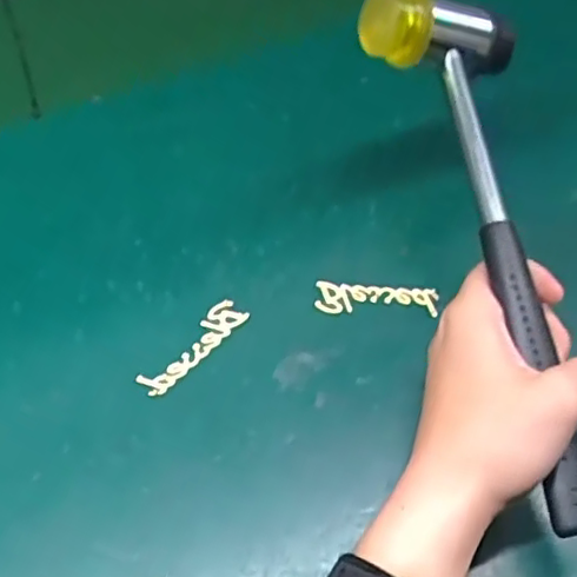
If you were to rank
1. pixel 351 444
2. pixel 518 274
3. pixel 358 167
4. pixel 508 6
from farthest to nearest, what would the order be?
1. pixel 508 6
2. pixel 358 167
3. pixel 351 444
4. pixel 518 274

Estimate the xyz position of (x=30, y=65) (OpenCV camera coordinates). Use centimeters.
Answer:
(-18.5, -16.0, 54.0)

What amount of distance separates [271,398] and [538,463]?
150mm

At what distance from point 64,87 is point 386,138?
0.239 meters

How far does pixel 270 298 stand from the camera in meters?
0.401

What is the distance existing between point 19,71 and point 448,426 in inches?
16.49

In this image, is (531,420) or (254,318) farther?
(254,318)

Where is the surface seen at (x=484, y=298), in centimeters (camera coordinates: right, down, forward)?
(8.5, 0.4, 31.1)

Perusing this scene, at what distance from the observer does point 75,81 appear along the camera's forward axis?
540mm

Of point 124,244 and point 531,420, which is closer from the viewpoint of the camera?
point 531,420

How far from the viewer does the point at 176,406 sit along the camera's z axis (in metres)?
0.376

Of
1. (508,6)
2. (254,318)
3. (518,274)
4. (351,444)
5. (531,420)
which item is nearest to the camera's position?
(531,420)

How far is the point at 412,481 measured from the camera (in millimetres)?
276

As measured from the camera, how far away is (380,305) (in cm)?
39.3

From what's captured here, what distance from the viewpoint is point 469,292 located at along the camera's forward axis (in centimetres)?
31.4

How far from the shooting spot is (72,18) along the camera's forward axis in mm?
594

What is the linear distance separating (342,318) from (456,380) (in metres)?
0.113

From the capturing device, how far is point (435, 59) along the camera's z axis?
14.26 inches

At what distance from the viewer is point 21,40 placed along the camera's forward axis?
0.555 meters

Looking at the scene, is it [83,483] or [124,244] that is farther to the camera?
[124,244]

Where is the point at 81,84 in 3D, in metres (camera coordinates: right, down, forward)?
(-0.148, -0.146, 0.536)

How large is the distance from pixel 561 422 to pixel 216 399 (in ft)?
0.580

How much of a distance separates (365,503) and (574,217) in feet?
0.683
